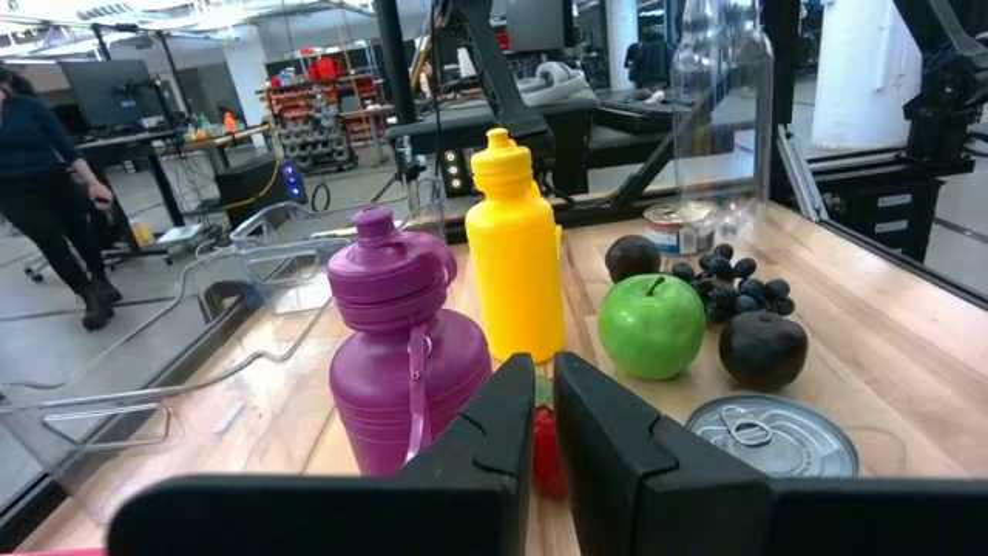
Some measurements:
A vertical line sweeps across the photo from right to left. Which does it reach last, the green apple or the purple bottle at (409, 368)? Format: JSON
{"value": "the purple bottle"}
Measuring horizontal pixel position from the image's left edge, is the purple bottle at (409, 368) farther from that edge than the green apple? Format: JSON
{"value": "no"}
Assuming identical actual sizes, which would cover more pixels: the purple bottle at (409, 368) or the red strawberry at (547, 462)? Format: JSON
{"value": "the purple bottle"}
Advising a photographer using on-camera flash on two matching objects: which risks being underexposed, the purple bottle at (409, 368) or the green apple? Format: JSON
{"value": "the green apple"}
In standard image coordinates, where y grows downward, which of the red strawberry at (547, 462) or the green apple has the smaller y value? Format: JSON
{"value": "the green apple"}
